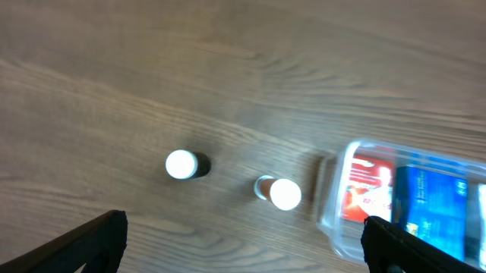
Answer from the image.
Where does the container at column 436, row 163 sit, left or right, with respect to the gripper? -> Right.
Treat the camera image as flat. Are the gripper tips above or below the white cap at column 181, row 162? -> Below.
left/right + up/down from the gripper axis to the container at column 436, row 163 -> Right: 26.3 centimetres and down: 10.7 centimetres.
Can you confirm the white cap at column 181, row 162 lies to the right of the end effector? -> No.
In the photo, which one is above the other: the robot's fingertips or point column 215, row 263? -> The robot's fingertips.
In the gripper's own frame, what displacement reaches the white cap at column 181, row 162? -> Left: 6.2 centimetres, down: 5.7 centimetres and forward: 13.6 centimetres.
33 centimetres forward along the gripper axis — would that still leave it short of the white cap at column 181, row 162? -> No.
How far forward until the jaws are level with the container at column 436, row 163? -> 21.4 centimetres.
